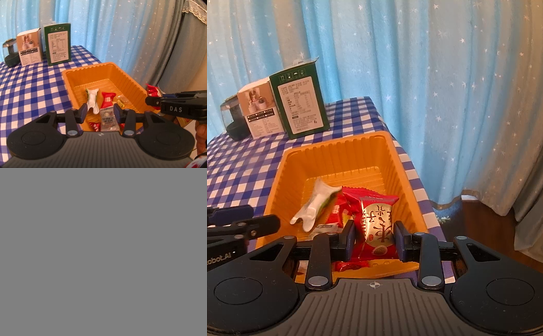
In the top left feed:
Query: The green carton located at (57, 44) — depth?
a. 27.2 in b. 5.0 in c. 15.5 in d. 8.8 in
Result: c
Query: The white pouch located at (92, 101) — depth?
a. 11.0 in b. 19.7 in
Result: a
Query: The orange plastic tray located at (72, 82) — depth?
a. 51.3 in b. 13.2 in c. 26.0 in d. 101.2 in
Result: b
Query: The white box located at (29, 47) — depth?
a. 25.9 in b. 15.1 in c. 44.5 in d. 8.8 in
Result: b
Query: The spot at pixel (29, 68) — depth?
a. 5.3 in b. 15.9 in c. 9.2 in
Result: b
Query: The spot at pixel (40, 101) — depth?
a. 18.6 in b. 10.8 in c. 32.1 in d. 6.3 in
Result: b
